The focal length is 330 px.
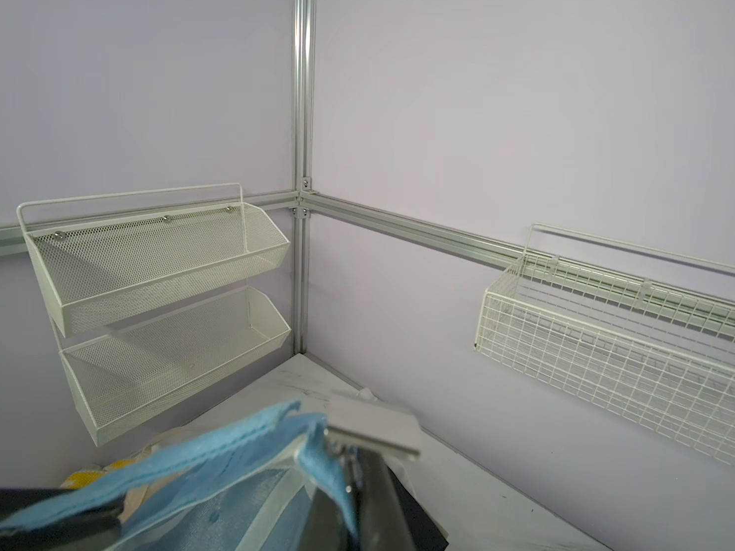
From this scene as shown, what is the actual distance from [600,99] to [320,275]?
0.599 metres

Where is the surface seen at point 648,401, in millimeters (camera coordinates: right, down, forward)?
(383, 160, 480)

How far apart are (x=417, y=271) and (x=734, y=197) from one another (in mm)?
405

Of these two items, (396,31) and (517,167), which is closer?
(517,167)

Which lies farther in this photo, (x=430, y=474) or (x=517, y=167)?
(x=430, y=474)

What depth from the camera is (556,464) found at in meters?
0.576

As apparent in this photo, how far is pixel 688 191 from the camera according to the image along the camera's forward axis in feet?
1.283

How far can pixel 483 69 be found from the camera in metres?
0.482

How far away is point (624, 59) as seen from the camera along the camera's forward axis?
1.287 ft

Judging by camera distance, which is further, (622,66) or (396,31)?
(396,31)

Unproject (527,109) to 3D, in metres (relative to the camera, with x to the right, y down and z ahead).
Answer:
(0.215, -0.210, 0.462)

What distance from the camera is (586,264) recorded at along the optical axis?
469mm

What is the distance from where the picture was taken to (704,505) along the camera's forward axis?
0.471m

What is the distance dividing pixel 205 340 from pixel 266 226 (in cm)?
24.7

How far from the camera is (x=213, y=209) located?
0.595 metres

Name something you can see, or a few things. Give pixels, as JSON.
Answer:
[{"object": "silver metal buckle", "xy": [374, 430]}]

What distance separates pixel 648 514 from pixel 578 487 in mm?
84

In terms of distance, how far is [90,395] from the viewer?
500 mm
